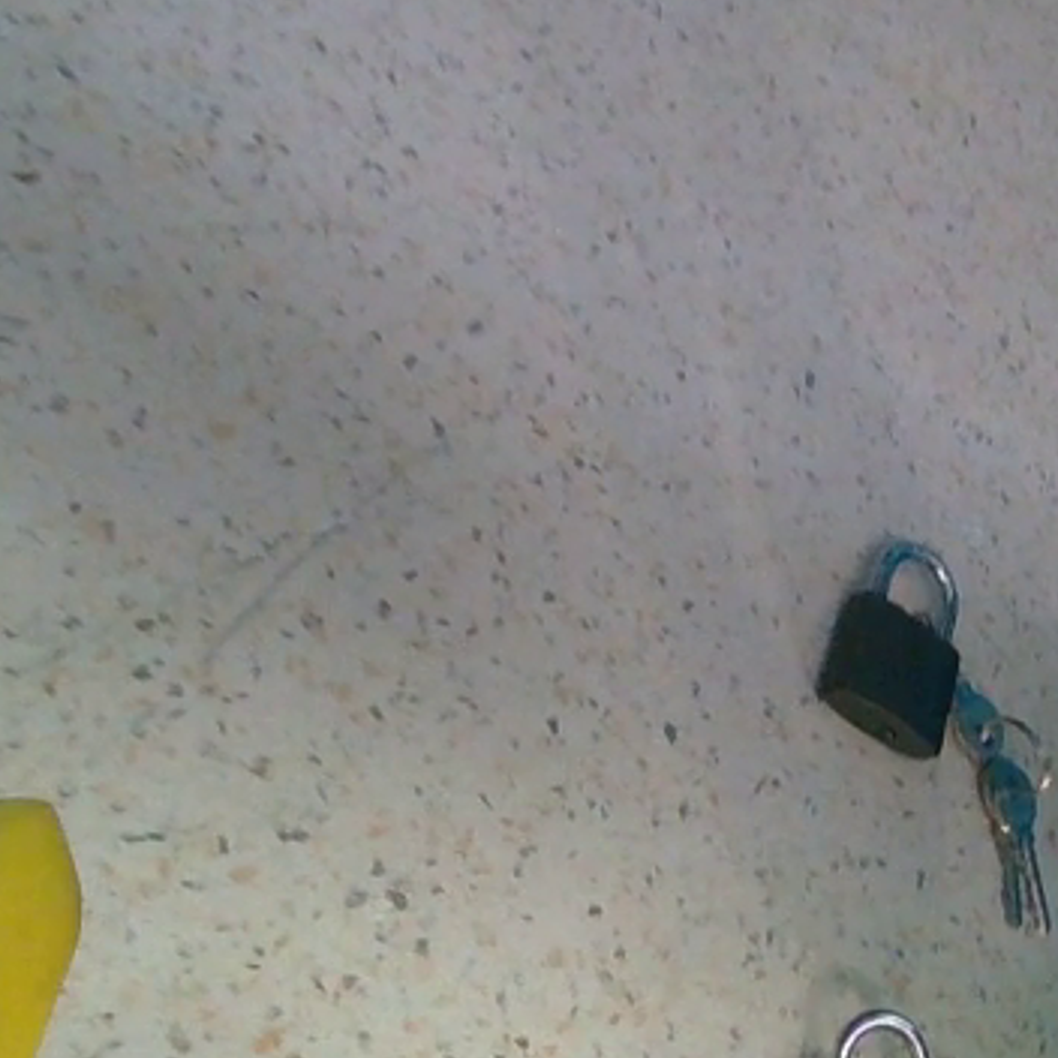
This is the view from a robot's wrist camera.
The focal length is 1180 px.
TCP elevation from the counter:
0.13 m
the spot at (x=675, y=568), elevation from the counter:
0.00 m
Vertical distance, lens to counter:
0.21 m
